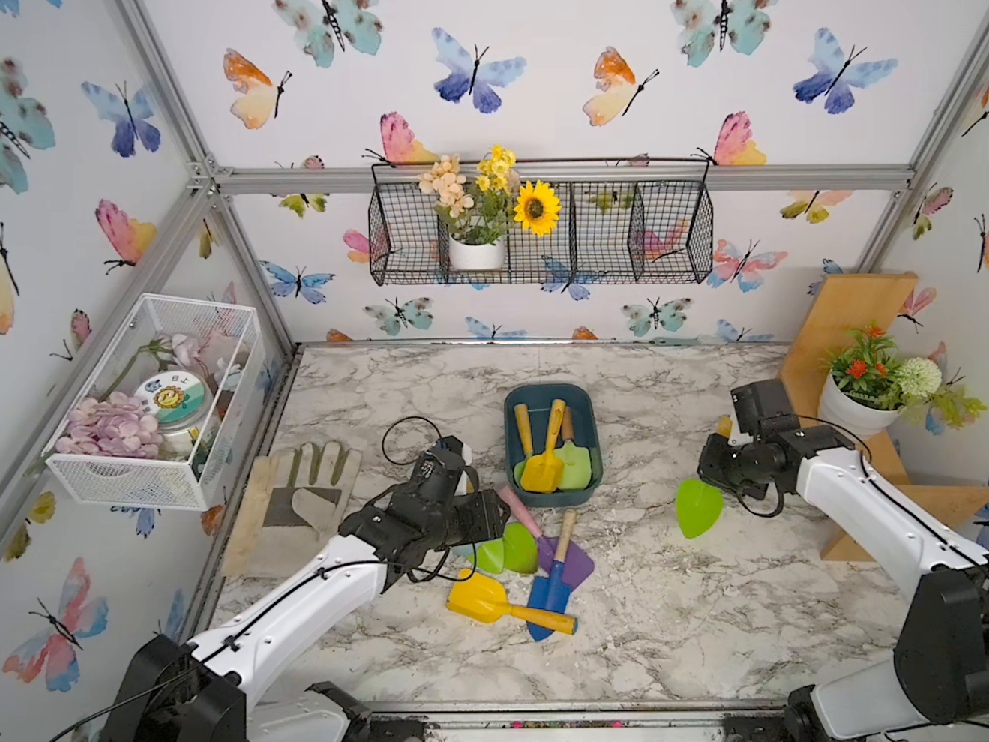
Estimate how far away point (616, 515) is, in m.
0.982
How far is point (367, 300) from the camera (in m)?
1.188
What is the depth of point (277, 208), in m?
1.012
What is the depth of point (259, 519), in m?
0.966
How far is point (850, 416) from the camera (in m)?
0.920
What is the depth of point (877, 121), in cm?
89.0
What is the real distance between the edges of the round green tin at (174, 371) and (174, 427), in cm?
7.4
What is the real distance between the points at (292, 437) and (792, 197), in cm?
102.2
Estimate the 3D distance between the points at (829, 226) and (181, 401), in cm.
108.2
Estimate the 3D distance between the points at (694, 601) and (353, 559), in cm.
57.1
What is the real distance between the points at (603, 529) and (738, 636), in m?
0.259
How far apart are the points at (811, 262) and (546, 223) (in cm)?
59.2
